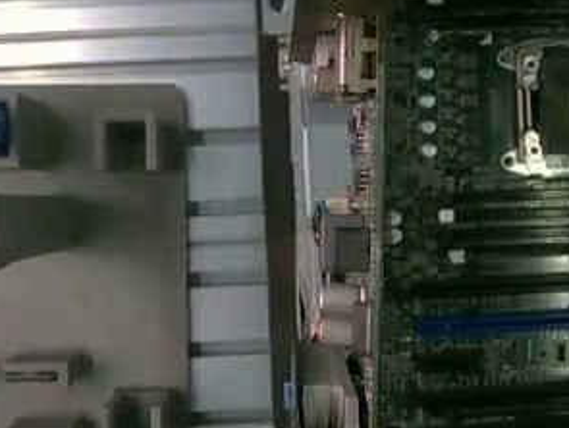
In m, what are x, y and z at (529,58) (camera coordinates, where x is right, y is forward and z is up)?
(0.132, 0.407, 0.084)

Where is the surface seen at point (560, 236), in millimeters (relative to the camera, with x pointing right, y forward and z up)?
(151, 413, -12)

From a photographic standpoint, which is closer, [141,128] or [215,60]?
[141,128]

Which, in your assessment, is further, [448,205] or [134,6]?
[134,6]

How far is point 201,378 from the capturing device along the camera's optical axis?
0.43 metres

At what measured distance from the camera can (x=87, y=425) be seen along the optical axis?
16.61 inches

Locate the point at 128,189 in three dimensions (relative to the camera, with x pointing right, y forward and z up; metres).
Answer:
(-0.087, 0.425, 0.013)

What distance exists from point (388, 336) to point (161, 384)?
130 millimetres

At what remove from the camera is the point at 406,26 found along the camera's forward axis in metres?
0.41

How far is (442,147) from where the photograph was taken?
41.2 cm

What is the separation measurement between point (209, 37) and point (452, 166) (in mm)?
153

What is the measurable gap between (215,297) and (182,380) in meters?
0.05

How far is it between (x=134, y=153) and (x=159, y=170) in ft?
0.07

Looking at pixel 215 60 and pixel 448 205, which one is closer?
pixel 448 205

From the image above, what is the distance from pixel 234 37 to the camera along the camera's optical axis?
428mm

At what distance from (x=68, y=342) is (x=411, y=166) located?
21.4cm

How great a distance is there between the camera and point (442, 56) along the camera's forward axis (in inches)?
16.16

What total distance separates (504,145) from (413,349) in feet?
0.40

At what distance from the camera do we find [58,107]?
423 millimetres

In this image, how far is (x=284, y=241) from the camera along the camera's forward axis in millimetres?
413

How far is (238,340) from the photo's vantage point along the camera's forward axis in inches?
17.02
